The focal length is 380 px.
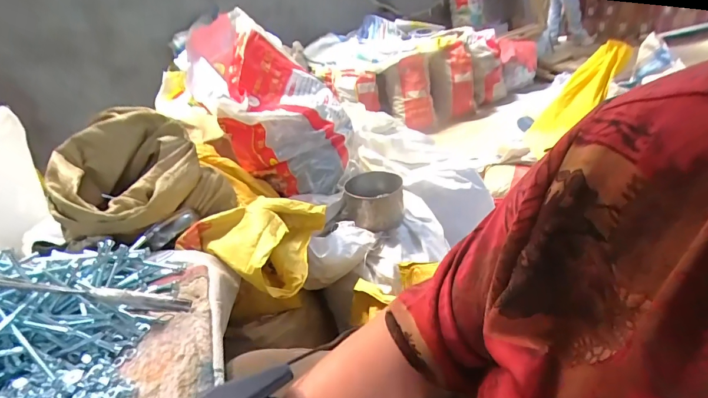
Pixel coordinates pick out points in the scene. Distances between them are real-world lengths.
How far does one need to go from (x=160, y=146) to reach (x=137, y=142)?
0.051 m

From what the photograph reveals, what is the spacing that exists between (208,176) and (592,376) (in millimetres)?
720

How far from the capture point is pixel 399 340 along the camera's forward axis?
32.8cm

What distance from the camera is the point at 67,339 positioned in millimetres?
448

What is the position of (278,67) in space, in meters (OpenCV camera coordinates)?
(-0.186, -0.327, 0.946)

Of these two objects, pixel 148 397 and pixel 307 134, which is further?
pixel 307 134

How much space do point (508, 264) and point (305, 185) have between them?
29.82 inches

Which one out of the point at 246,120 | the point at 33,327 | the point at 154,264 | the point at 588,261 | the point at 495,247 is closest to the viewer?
the point at 588,261

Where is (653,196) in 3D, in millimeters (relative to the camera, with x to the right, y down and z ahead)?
(143, -1, 183)

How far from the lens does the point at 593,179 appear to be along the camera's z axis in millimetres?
202

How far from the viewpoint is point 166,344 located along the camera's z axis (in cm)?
44.2

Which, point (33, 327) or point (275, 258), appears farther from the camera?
point (275, 258)

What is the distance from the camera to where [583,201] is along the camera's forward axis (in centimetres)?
20.6

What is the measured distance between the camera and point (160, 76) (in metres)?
2.220

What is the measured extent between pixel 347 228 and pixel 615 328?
0.655 m

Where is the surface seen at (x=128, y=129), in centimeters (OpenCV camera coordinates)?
(-44.0, -13.6, 74.5)

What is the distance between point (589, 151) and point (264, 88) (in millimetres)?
832

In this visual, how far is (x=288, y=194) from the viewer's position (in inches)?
38.63

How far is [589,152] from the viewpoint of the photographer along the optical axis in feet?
0.677

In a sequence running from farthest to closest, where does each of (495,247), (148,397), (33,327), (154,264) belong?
(154,264) → (33,327) → (148,397) → (495,247)

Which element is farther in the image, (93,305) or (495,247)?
(93,305)

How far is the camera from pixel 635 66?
173.8 centimetres
